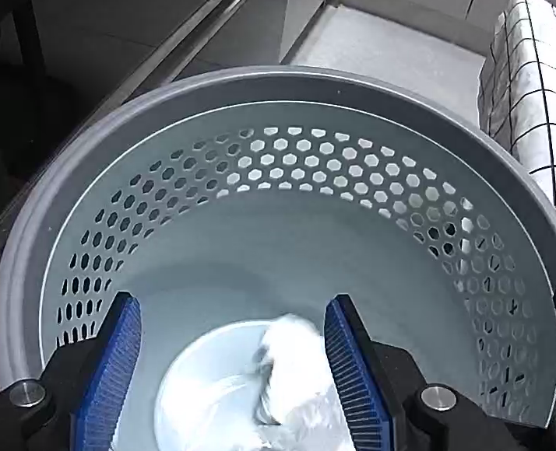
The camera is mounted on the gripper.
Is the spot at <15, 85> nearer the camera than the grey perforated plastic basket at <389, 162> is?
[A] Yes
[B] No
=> [A]
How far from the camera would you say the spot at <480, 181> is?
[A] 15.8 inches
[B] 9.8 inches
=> [B]
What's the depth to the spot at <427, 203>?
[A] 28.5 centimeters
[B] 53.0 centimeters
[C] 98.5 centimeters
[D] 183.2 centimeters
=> [A]
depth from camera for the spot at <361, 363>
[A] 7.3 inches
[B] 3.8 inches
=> [B]
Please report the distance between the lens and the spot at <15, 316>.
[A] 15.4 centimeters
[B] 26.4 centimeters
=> [A]
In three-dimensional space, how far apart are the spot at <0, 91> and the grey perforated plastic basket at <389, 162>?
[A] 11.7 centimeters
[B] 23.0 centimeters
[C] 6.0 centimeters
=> [B]
